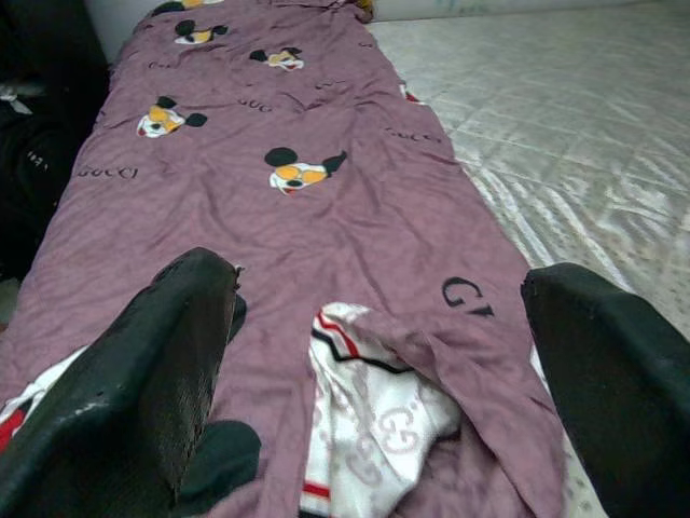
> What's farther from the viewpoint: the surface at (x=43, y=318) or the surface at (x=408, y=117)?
My answer is the surface at (x=408, y=117).
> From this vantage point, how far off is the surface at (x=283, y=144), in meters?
Approximately 0.772 m.
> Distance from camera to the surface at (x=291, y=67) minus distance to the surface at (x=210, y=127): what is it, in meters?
0.180 m farther.
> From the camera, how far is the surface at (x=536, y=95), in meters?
The depth is 0.931 m.
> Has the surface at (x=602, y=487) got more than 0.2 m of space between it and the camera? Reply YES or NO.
NO.
